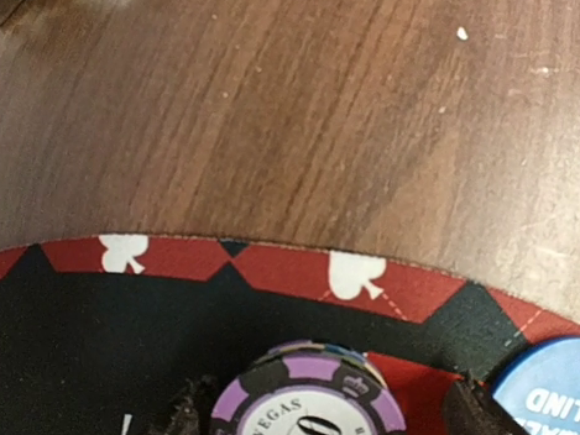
Q: What move in the plane at right angles to the fingers makes the tool tip face the blue disc located at (563,391) head-on?
1: 6.2cm right; 0.2cm down 2: 6.2cm left; 0.2cm down
A: 1
